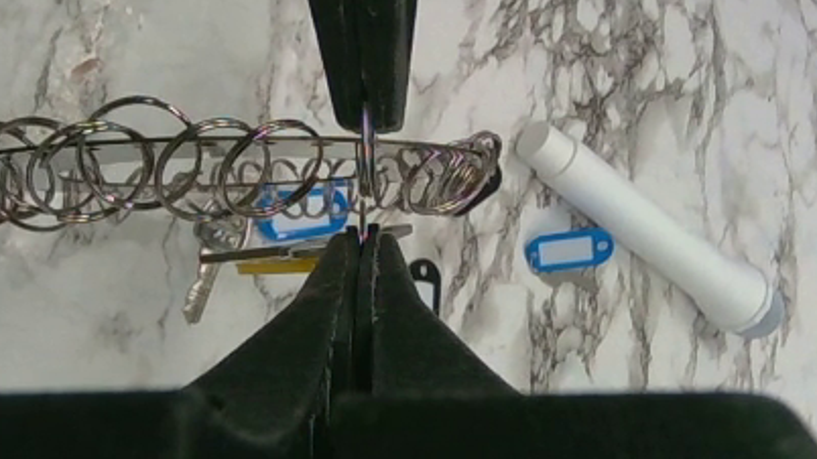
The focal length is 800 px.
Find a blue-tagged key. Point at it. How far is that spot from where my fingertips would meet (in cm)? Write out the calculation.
Where the fingertips would meet: at (364, 252), depth ~ 14.9 cm
Blue-tagged key: at (576, 248), depth ~ 44.8 cm
Forward = object depth - fingertip depth = 44.8 - 14.9 = 29.9 cm
Right of the fingertips ~ 10.6 cm
Down from the fingertips ~ 3.8 cm
Total distance = sqrt(forward**2 + right**2 + down**2) = sqrt(29.9**2 + 10.6**2 + 3.8**2) = 32.0 cm
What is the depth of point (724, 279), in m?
0.501
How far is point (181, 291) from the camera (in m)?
0.332
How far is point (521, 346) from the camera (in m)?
0.443
